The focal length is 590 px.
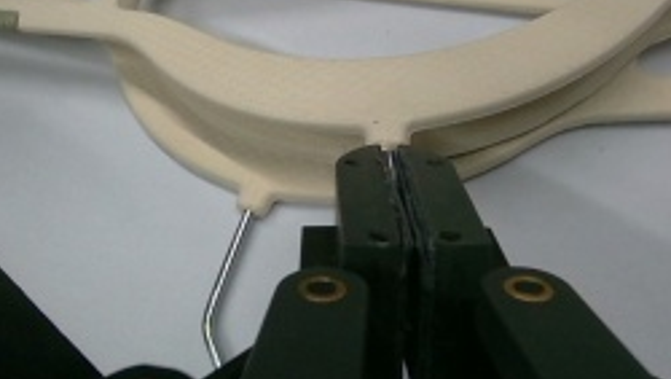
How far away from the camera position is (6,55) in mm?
182

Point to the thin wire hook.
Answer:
(229,262)

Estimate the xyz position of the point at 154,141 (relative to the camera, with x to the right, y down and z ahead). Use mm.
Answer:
(-48, -13, 153)

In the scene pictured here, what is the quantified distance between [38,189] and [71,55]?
4.5 centimetres

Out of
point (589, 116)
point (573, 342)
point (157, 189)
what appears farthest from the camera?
point (157, 189)

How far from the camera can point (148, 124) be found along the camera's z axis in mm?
152

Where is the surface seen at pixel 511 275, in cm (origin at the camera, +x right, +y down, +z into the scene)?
(2.1, 1.0, 7.2)

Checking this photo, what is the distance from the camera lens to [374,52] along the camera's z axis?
0.497 feet

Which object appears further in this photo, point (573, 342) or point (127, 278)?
point (127, 278)

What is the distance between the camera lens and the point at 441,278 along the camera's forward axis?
0.073 meters

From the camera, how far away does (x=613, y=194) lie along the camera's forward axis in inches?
4.82

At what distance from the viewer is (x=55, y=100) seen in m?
0.170

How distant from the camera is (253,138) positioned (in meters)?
0.122

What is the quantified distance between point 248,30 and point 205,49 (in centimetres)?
4.6

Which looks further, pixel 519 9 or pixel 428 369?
pixel 519 9

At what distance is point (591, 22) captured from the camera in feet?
0.325

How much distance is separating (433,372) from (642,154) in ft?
0.256

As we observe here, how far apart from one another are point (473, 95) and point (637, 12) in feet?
0.105
